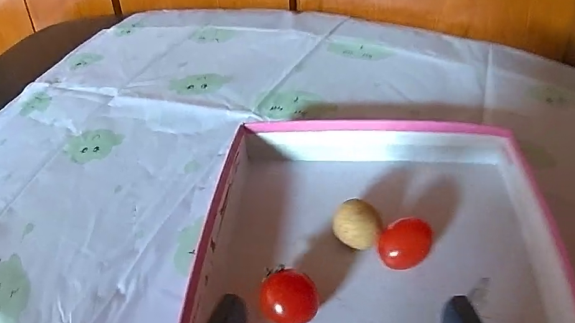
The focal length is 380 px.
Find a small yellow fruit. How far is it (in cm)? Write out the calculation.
Position in the image: (356, 224)
Edges: (334, 212), (378, 237)
Size in pixels = √((378 - 334)² + (237 - 212)²) = 51 px
True size ≈ 2.7 cm
Depth = focal length · true size / size in pixels = 380 · 2.7 / 51 = 20.1 cm
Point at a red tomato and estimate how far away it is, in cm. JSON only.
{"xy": [288, 297], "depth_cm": 16.9}
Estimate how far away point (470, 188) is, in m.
0.246
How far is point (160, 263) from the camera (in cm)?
20.8
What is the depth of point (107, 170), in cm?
26.4
